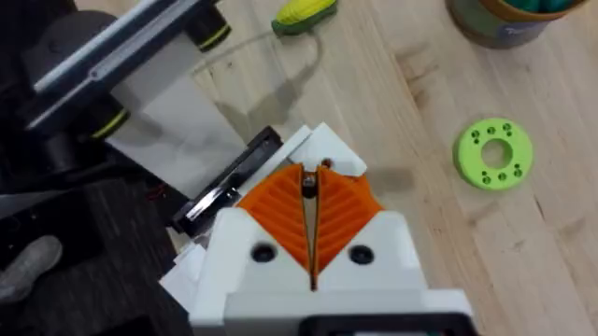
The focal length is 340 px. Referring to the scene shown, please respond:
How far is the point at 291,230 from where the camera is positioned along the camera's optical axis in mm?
134

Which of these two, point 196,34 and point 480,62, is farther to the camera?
point 480,62

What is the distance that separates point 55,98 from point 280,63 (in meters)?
0.324

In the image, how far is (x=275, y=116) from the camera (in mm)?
441

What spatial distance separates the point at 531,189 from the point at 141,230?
1359 mm

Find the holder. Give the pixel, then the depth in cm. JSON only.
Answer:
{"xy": [168, 111], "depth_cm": 18.8}

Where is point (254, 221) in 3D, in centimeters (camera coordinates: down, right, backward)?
(2.2, -1.9, -13.1)

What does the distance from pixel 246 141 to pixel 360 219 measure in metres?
0.324

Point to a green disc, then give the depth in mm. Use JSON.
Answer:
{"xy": [493, 153], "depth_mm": 428}

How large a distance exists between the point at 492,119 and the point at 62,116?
42.7cm

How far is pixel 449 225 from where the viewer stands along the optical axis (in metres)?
0.430

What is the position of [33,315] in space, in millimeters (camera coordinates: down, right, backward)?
(621, -1095, -1385)

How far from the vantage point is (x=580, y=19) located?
43.0 centimetres

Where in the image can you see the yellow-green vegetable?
(304, 11)

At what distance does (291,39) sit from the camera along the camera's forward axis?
1.451 ft

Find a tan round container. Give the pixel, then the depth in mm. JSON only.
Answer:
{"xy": [509, 22], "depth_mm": 371}

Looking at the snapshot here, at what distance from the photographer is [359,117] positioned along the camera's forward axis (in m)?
0.437

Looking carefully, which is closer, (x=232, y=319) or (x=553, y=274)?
(x=232, y=319)

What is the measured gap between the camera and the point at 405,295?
0.318 feet

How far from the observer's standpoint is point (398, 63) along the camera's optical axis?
0.437m

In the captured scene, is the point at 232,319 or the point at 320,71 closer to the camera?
the point at 232,319
